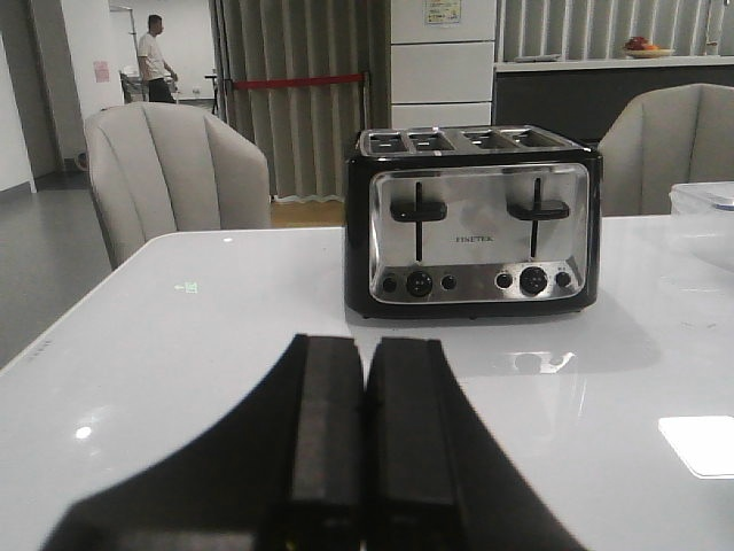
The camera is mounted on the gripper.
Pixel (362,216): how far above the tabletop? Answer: It's 11.7 cm up.
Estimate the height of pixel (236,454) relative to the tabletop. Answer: Its height is 21.6 cm.
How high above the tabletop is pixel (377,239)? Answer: Its height is 9.3 cm.
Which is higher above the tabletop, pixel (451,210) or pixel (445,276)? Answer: It's pixel (451,210).
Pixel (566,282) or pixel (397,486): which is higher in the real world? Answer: It's pixel (397,486).
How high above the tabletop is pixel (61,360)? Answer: Its height is 0.0 cm.
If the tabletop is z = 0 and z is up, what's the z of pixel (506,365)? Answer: Its height is 0.0 cm.
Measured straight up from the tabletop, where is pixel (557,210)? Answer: It's 12.0 cm up.
